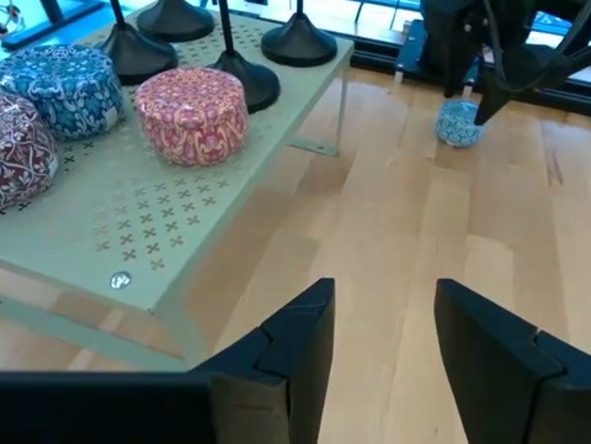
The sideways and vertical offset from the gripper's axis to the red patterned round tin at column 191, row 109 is 9.7 cm left and 4.1 cm up.
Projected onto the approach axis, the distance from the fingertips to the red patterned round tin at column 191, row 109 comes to 13.1 cm.
